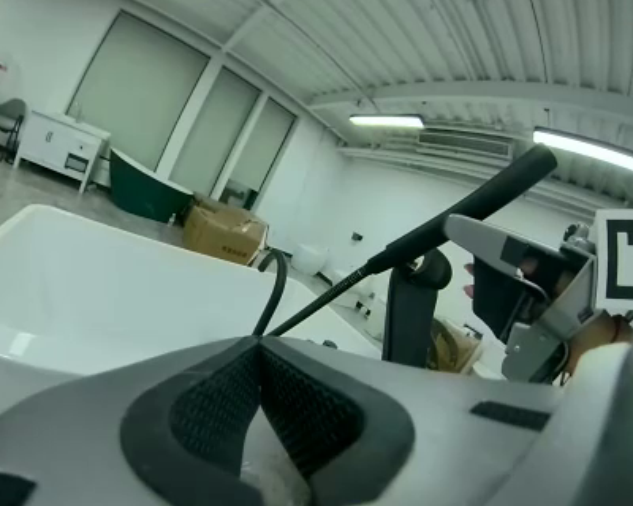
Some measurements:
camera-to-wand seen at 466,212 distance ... 0.2 metres.
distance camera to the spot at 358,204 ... 4.7 metres.
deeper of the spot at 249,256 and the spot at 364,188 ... The spot at 364,188.
